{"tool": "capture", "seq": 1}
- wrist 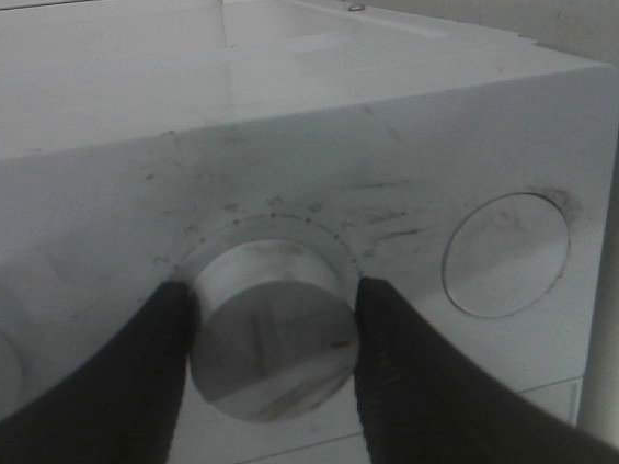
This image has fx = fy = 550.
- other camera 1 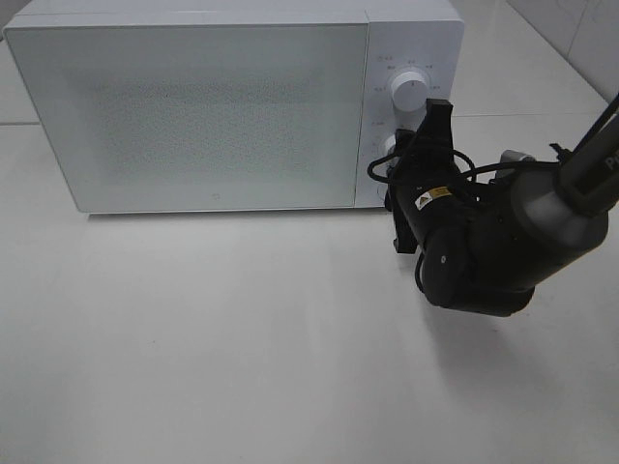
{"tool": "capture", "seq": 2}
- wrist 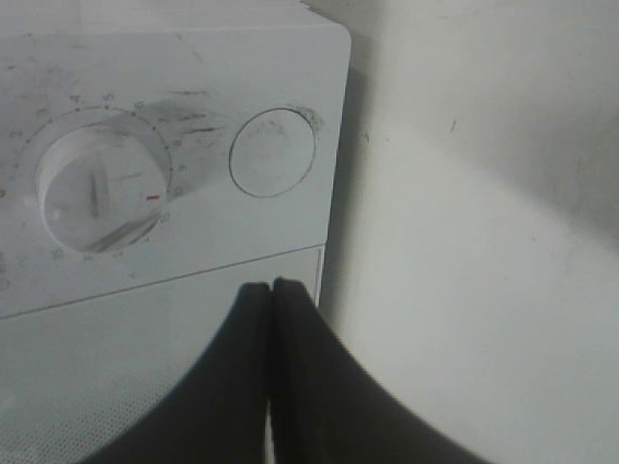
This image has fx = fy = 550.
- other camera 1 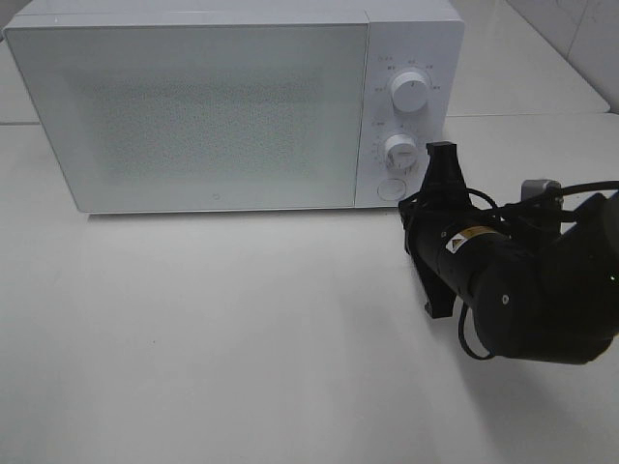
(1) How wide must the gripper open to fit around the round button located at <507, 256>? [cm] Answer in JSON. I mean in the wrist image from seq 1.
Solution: {"answer_cm": 3.6}
